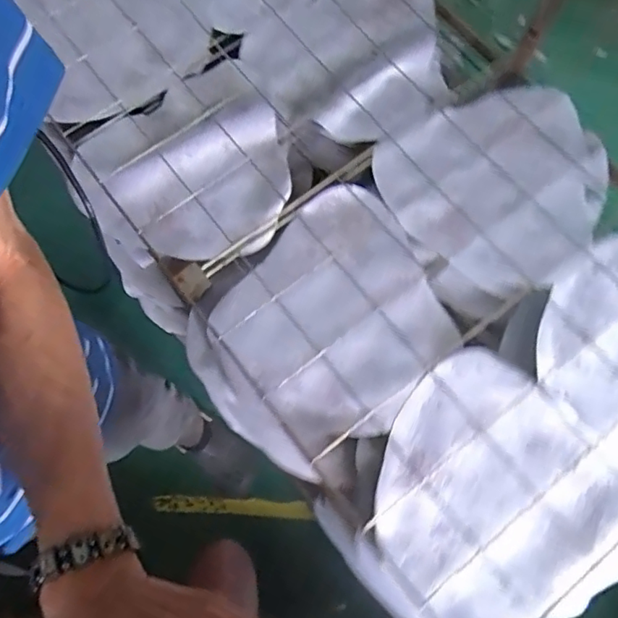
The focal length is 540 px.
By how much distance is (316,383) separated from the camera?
2.317 feet

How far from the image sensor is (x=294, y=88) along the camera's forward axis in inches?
33.27

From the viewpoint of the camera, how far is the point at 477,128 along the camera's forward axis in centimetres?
81.0

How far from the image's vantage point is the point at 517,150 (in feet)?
2.63

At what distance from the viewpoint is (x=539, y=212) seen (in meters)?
0.78

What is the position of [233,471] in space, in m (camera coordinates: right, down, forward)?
(-0.185, 0.396, 1.320)

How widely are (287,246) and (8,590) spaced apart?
895 mm

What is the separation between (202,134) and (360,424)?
48.8 cm

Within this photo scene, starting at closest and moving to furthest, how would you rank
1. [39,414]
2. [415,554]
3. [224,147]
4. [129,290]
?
[39,414], [415,554], [224,147], [129,290]

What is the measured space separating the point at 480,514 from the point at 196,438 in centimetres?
82.5

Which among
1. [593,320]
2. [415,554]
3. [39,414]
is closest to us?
[39,414]

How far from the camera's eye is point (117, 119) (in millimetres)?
821

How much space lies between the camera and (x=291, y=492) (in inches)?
50.34

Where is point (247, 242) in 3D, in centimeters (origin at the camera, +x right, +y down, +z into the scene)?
(-8.6, -9.4, 76.2)

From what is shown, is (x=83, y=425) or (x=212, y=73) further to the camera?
(x=212, y=73)

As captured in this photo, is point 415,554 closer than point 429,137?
Yes

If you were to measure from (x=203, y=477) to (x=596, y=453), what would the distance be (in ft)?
3.09

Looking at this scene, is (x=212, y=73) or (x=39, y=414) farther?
(x=212, y=73)

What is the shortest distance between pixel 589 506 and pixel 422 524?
0.20m

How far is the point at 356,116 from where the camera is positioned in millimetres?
833

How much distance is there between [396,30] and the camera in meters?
0.86

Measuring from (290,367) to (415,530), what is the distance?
0.25 metres

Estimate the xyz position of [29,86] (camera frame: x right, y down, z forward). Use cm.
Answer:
(-17.1, -13.6, 33.2)
